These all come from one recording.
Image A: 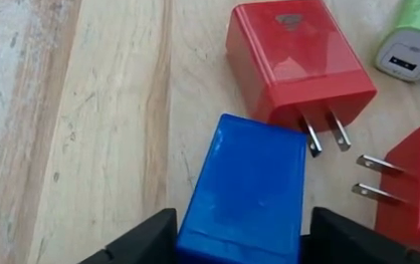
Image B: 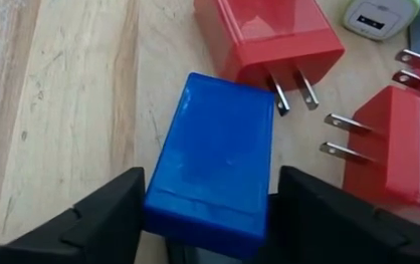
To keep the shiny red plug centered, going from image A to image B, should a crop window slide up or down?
up
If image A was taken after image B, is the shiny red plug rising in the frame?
no
